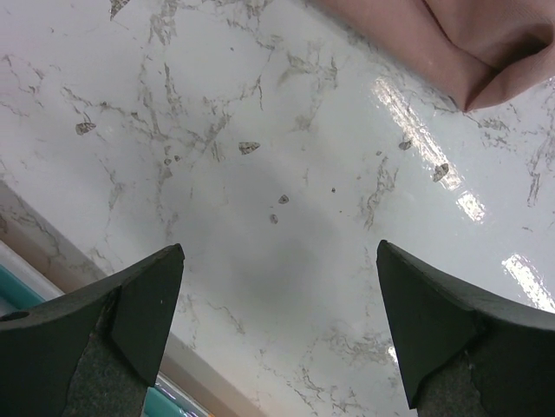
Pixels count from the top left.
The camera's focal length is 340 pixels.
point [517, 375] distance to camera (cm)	6.1
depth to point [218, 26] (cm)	16.6
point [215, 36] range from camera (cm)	16.7
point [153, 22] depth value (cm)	16.5
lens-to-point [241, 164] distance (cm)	18.1
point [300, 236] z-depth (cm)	19.1
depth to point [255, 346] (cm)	20.6
